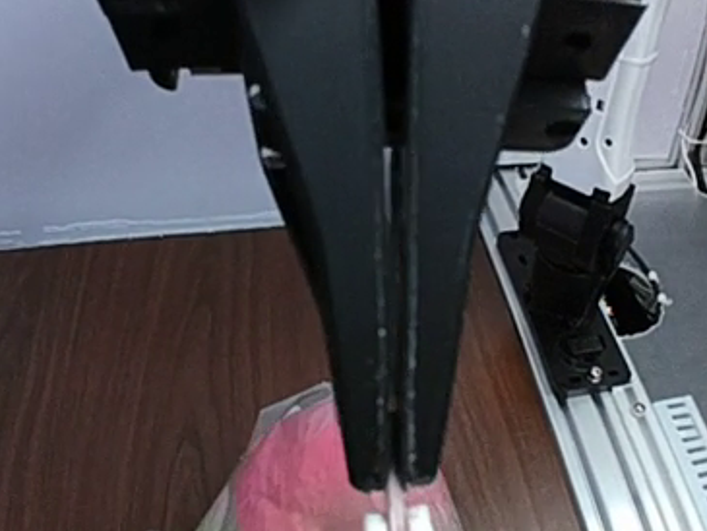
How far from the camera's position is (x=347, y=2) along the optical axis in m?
0.082

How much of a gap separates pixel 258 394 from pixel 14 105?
397mm

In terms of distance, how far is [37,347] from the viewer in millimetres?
548

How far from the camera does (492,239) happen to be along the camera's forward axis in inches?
25.53

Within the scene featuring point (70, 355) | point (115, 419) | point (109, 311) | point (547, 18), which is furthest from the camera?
point (109, 311)

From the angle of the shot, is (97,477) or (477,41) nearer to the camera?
(477,41)

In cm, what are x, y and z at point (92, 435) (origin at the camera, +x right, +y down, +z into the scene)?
(-20.7, 13.7, 48.1)

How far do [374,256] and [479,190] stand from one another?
16 mm

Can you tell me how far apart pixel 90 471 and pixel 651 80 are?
679mm

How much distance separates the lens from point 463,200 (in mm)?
84

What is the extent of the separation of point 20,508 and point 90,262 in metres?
0.281

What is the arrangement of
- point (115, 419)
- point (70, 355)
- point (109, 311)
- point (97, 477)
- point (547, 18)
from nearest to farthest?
point (547, 18), point (97, 477), point (115, 419), point (70, 355), point (109, 311)

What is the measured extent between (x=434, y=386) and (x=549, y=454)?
1.397 feet

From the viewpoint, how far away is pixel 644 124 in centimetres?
69.8

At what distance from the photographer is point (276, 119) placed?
8.3 cm

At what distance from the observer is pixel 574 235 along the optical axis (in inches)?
18.28

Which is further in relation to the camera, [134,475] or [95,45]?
[95,45]

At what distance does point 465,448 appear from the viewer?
473 millimetres

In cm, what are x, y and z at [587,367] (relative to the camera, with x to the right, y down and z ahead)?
(19.5, 8.5, 51.5)

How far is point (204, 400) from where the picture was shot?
51.0 cm

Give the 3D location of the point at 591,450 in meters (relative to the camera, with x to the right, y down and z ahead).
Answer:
(0.183, 0.142, 0.465)

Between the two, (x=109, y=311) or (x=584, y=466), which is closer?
(x=584, y=466)

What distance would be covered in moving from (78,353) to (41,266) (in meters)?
0.141
